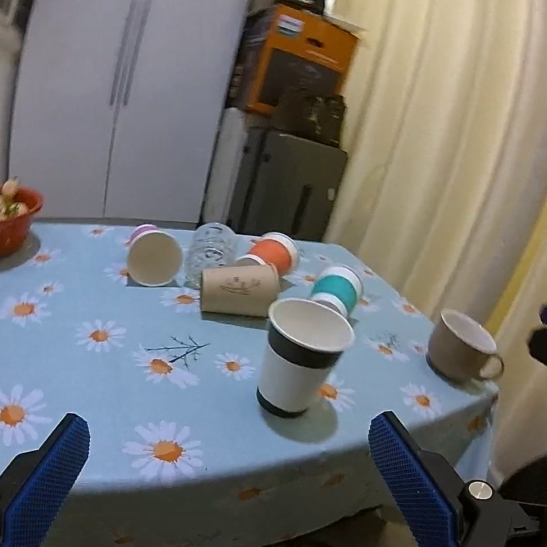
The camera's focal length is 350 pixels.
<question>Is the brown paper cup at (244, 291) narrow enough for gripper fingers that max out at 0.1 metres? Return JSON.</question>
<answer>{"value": true}</answer>
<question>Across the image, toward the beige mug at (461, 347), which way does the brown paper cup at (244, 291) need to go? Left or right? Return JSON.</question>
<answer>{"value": "right"}</answer>
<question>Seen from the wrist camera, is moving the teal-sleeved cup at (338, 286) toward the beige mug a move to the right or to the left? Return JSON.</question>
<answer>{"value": "right"}</answer>
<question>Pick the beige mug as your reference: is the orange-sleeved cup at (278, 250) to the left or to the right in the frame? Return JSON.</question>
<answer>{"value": "left"}</answer>
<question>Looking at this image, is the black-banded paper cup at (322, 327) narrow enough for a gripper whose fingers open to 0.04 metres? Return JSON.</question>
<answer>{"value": false}</answer>
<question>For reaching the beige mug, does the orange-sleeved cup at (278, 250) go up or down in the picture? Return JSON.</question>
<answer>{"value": "down"}</answer>
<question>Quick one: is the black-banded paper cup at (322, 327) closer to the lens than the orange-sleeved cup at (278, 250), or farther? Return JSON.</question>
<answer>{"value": "closer"}</answer>
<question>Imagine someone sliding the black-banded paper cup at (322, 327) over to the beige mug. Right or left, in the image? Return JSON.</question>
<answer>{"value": "right"}</answer>
